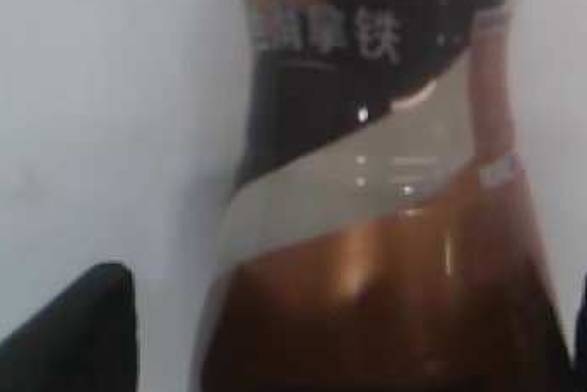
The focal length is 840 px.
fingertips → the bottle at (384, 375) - 0.019 m
